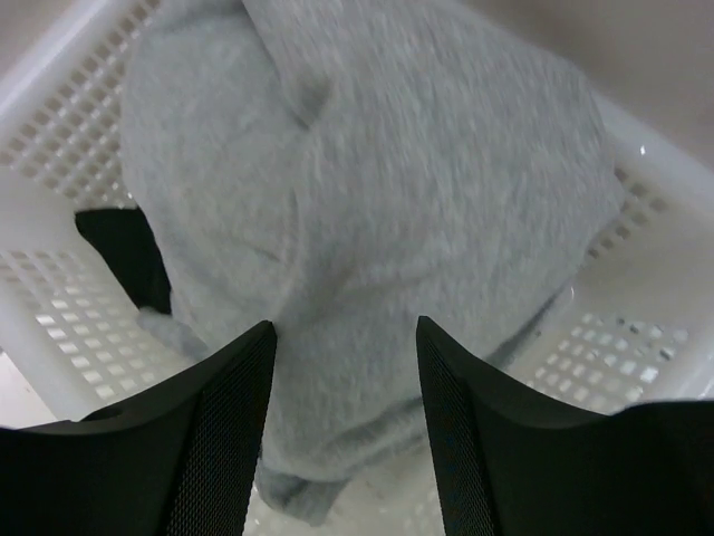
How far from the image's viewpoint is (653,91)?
0.153 m

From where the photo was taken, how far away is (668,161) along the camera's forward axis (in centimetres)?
16.5

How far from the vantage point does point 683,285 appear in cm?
18.5

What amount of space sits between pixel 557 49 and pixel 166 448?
0.190 metres

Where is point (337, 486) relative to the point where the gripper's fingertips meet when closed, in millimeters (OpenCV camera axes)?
(-5, 85, 63)

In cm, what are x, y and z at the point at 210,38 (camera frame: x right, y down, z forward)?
(-6.3, -9.9, 18.5)

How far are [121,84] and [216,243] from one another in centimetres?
15.0

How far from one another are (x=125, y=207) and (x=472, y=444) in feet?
0.921

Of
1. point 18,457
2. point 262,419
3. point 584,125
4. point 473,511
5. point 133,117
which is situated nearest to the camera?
point 18,457

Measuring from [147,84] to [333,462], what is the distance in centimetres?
17.9

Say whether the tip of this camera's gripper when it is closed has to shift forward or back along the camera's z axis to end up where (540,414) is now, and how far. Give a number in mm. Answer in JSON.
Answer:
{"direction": "back", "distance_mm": 79}

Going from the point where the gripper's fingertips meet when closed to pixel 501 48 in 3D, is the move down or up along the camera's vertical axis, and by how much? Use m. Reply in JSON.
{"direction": "up", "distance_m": 0.104}

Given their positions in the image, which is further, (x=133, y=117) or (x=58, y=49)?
(x=58, y=49)

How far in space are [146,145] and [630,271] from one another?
0.757 feet

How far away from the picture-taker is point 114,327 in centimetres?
24.5

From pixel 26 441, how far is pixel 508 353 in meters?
0.193

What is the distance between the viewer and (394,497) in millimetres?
272

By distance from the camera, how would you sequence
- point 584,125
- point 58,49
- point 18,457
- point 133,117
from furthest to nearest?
1. point 58,49
2. point 133,117
3. point 584,125
4. point 18,457

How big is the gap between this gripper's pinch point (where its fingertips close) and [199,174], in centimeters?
8.7

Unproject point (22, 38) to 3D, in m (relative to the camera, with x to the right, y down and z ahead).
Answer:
(-0.177, -0.123, 0.228)

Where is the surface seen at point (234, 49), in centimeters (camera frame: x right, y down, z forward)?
(-5.2, -9.3, 18.3)

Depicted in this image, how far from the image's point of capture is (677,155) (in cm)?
16.4

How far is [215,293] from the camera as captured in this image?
18.4 centimetres

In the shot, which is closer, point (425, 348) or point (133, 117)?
point (425, 348)

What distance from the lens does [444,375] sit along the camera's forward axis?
0.337ft

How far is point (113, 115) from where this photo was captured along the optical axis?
0.258 m

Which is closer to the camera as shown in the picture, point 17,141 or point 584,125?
point 584,125
